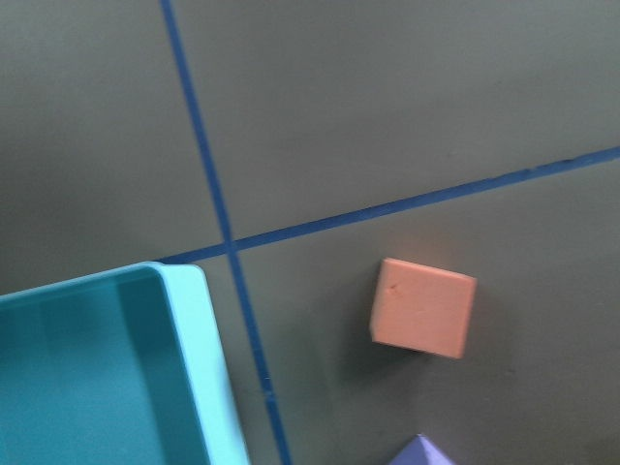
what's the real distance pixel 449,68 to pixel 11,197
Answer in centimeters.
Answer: 41.0cm
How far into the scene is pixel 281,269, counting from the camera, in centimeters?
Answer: Depth: 39.6cm.
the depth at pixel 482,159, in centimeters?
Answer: 38.2cm.
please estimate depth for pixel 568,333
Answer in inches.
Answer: Around 14.9in.
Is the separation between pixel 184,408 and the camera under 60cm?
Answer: Yep.
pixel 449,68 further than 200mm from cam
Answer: Yep.
